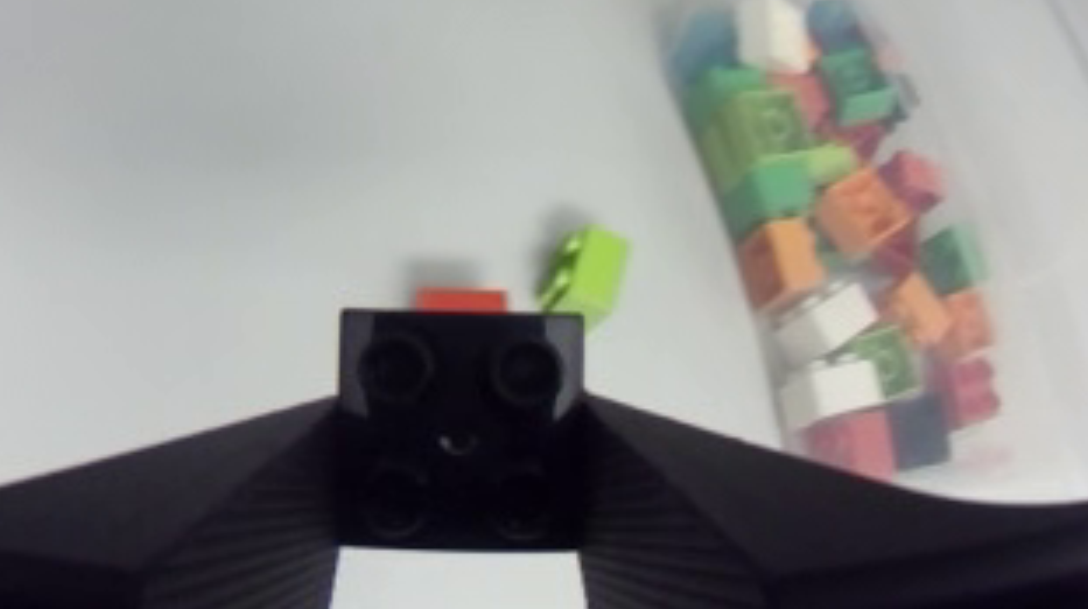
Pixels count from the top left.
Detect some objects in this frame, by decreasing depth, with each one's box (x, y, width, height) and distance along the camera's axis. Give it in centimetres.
green toy block: [686, 66, 84, 67]; 34.4 cm
green toy block: [714, 91, 98, 70]; 31.3 cm
orange toy block: [738, 217, 88, 91]; 31.1 cm
green toy block: [721, 158, 94, 84]; 30.5 cm
green toy block: [539, 228, 91, 101]; 29.5 cm
white toy block: [780, 360, 105, 74]; 28.4 cm
white toy block: [773, 284, 105, 84]; 28.1 cm
green toy block: [801, 144, 60, 45]; 27.3 cm
red toy block: [808, 410, 88, 70]; 26.1 cm
orange toy block: [815, 168, 98, 91]; 25.4 cm
lime green toy block: [815, 49, 84, 77]; 24.6 cm
green toy block: [843, 326, 81, 73]; 24.3 cm
orange toy block: [878, 273, 74, 77]; 22.8 cm
red toy block: [882, 150, 63, 64]; 22.2 cm
green toy block: [920, 224, 67, 70]; 20.9 cm
red toy block: [938, 357, 63, 73]; 20.3 cm
orange toy block: [938, 290, 56, 70]; 20.1 cm

